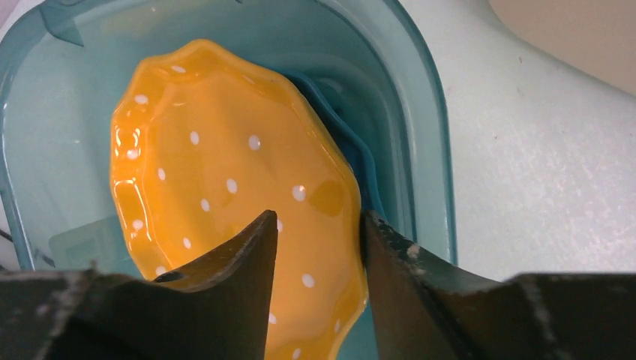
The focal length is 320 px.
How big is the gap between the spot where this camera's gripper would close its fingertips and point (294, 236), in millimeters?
25

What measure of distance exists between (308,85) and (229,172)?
6.9 centimetres

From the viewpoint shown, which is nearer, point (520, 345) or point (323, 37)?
point (520, 345)

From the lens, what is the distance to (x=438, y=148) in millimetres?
180

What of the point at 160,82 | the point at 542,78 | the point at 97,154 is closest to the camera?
the point at 542,78

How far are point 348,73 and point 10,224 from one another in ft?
0.735

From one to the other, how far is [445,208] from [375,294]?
9.0 centimetres

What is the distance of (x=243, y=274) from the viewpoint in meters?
0.085

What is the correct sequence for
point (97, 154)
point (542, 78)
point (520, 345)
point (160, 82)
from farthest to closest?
point (97, 154)
point (160, 82)
point (542, 78)
point (520, 345)

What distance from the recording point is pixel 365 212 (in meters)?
0.148

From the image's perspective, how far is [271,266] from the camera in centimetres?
12.7

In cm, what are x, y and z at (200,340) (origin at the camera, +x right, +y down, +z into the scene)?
(-2.3, 3.0, 6.1)

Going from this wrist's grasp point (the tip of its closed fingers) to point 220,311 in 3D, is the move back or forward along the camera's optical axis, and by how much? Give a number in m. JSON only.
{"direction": "back", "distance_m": 0.083}

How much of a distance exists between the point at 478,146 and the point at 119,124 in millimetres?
213

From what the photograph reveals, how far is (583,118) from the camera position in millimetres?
158

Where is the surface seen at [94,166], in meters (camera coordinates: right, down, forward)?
(-0.200, -0.013, 0.283)

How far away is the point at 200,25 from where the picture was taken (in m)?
0.209

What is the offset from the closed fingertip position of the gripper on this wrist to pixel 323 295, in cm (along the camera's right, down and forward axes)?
(0.2, 4.2, 1.8)

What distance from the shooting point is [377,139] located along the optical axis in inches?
7.27

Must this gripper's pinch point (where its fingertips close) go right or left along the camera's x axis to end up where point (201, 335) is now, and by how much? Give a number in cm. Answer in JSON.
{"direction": "left", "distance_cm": 2.2}

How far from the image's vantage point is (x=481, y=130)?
175 millimetres

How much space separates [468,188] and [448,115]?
4.3cm

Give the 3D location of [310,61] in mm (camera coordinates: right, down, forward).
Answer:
(-6, -71, 192)

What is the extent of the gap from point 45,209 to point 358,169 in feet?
1.072

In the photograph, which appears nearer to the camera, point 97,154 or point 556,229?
point 556,229

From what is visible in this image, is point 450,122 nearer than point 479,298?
No

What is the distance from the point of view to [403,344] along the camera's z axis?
0.079 m
